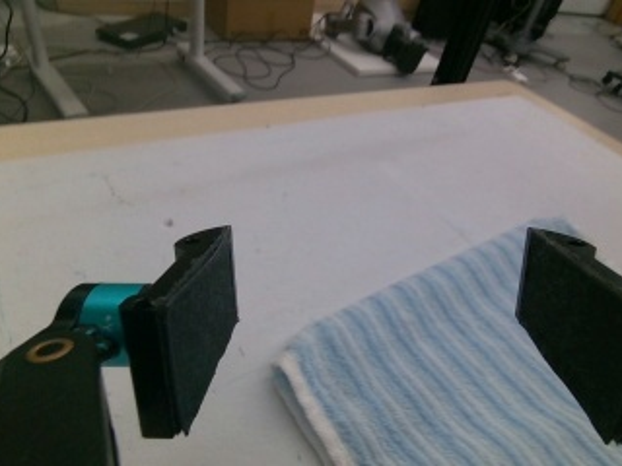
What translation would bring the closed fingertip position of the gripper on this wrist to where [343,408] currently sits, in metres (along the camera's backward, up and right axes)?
(-0.083, -0.075, -0.002)

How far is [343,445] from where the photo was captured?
18.3 centimetres

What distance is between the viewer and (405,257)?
28.2 cm

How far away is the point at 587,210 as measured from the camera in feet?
1.259

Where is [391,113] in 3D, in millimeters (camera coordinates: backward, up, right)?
(-447, 128, 87)

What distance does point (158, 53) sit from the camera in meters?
1.933

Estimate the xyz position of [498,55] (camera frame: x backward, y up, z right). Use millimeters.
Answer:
(-3028, 1319, 1391)

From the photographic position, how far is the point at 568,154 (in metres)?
0.466

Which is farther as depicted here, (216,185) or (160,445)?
(216,185)

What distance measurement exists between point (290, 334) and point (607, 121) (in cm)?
300.5

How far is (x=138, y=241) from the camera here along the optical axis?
9.85 inches

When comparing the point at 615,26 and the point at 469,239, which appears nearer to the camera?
the point at 469,239

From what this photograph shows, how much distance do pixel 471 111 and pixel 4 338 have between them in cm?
49.2

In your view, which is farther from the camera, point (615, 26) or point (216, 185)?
point (615, 26)

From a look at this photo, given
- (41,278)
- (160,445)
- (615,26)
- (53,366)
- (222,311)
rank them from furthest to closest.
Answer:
(615,26) → (41,278) → (160,445) → (222,311) → (53,366)

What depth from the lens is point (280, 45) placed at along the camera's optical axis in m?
2.233

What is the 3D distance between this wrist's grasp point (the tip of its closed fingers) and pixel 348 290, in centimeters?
14.2

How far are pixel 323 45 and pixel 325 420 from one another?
2.382 m

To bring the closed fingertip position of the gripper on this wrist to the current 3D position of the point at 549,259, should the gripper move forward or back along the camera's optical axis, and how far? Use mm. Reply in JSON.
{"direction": "back", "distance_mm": 24}

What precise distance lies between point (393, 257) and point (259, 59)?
6.526 ft

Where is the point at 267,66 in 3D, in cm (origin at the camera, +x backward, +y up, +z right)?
(-199.8, 78.6, -20.5)

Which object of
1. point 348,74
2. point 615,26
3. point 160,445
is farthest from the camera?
point 615,26

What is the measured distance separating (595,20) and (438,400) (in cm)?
536.8

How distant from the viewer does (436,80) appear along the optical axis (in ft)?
4.953

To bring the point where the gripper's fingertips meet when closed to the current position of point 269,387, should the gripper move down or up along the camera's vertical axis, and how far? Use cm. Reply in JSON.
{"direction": "down", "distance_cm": 6.6}

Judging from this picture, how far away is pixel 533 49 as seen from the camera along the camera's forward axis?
304.0 cm

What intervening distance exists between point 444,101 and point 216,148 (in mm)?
313
